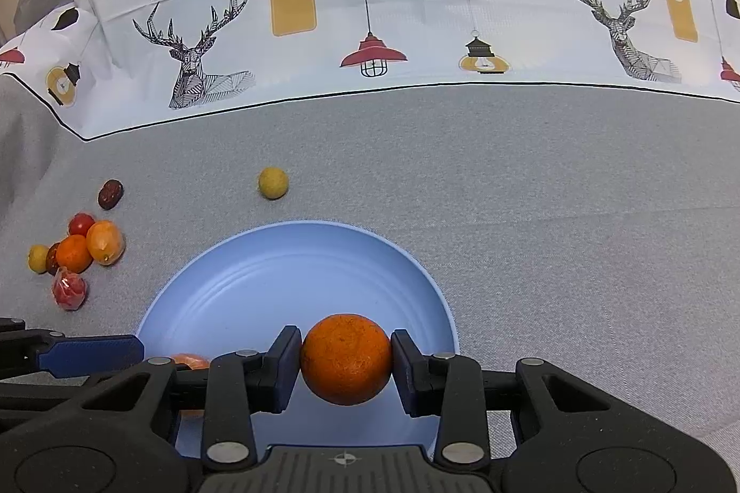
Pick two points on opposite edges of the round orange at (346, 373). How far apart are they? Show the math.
Actual span ~ 3.3 cm
Opposite edges: (346, 313), (346, 406)
Span in pixels = 406 - 313 = 93 px
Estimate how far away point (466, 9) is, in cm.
44.9
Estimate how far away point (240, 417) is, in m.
0.069
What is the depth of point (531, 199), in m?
0.300
